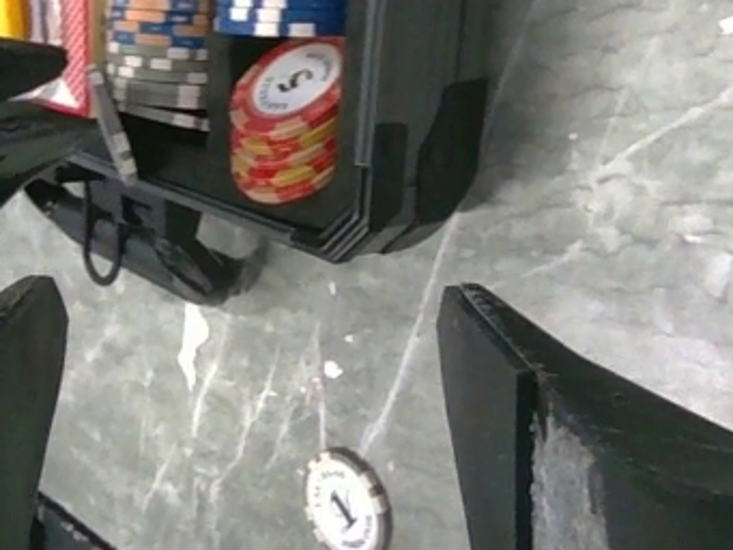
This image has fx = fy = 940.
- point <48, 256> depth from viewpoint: 46.1 cm
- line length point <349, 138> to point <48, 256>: 28.1 cm
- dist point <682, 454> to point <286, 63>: 19.3 cm
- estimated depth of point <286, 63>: 25.1 cm
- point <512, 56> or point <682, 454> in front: point <682, 454>
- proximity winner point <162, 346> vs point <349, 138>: point <349, 138>
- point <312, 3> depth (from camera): 21.9 cm
